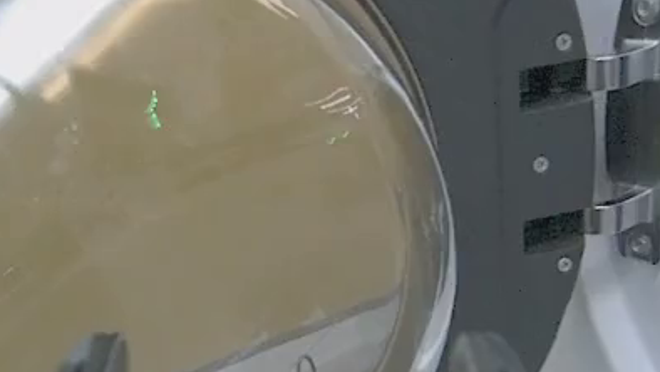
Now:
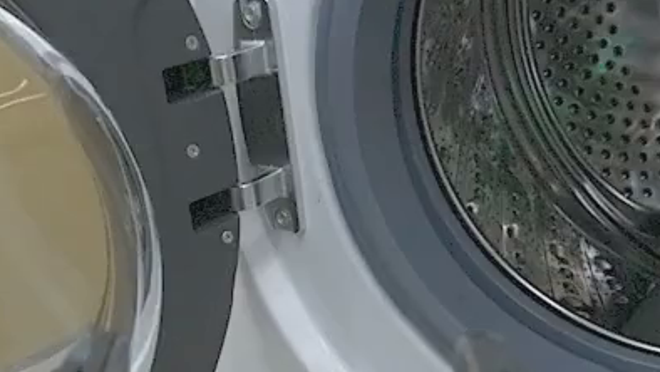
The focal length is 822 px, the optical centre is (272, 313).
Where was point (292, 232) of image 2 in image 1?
[648, 262]
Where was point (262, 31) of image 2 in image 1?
[657, 28]
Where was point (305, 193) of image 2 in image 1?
out of view
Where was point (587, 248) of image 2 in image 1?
out of view
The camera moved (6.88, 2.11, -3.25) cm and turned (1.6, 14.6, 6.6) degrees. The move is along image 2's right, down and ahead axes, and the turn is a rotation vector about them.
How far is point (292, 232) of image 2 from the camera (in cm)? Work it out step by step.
In image 1: (648, 262)
Lens distortion: small
Without the rotation = (648, 262) rotated by (-1.6, -14.6, -6.6) degrees = (410, 260)
Shift in x = 410 − 292 = 118 px
Pixels from centre = 410 − 272 = 138 px
Depth = (focal length × move right − pixels from centre × move ahead) / shift = (822 × 6.88 − 138 × (-3.25)) / 118 = (5655.36 − (-448.5)) / 118 = 6103.86 / 118 = 51.7 cm
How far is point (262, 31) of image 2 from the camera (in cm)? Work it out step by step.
In image 1: (657, 28)
Lens distortion: small
Without the rotation = (657, 28) rotated by (-1.6, -14.6, -6.6) degrees = (392, 46)
Shift in x = 392 − 262 = 130 px
Pixels from centre = 392 − 272 = 120 px
Depth = (focal length × move right − pixels from centre × move ahead) / shift = (822 × 6.88 − 120 × (-3.25)) / 130 = (5655.36 − (-390)) / 130 = 6045.36 / 130 = 46.5 cm
